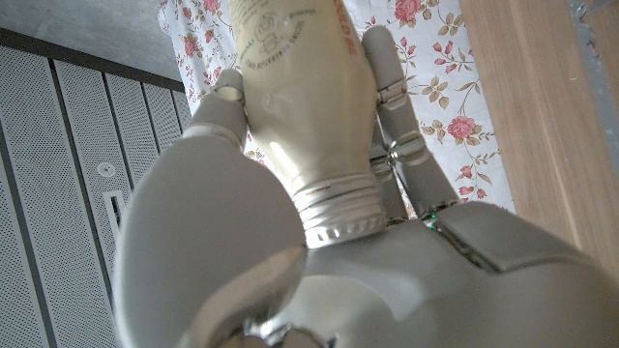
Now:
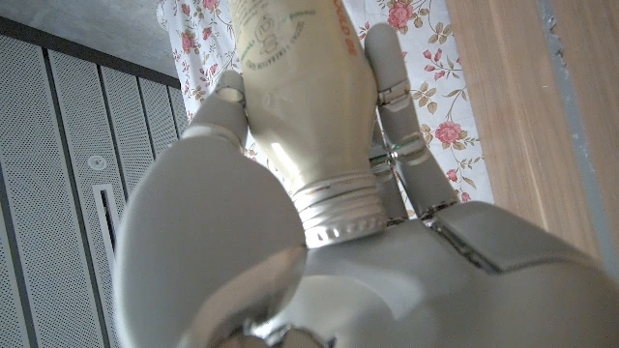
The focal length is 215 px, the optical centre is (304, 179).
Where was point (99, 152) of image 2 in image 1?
[107, 159]
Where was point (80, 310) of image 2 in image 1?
[97, 315]
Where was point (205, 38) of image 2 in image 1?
[207, 41]
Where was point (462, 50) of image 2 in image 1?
[475, 41]
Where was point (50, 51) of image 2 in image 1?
[56, 62]
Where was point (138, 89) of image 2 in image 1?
[143, 95]
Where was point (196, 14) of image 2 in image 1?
[198, 17]
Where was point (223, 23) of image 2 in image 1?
[226, 25]
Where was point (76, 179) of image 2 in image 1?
[87, 185]
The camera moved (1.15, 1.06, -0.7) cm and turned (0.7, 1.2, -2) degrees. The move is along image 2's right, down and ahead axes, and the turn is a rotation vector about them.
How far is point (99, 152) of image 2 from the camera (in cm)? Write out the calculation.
In image 1: (107, 159)
Lens distortion: small
Corrected for the turn = (107, 159) rotated by (-0.7, -1.2, 2) degrees = (100, 154)
Parallax in y = 154 - 152 = 2 px, too small to triangulate
Estimated depth ≈ 111.5 cm
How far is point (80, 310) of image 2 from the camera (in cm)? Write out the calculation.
In image 1: (97, 315)
Lens distortion: small, but non-square pixels can throw off triangulation
Estimated depth ≈ 91.7 cm
